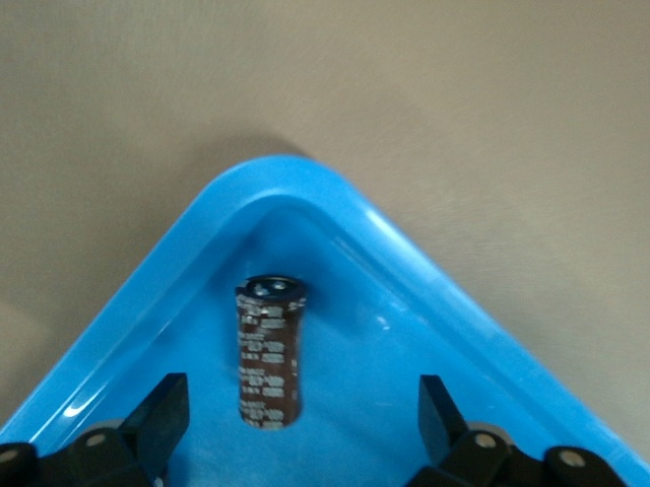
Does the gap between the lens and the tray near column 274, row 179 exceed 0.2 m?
nope

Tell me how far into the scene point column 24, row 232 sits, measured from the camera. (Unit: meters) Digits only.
0.167

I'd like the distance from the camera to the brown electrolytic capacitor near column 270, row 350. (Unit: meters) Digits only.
0.158

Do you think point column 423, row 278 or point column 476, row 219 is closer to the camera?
point column 423, row 278

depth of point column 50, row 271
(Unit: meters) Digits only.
0.172

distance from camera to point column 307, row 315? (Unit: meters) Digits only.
0.185

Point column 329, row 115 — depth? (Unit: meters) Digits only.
0.162

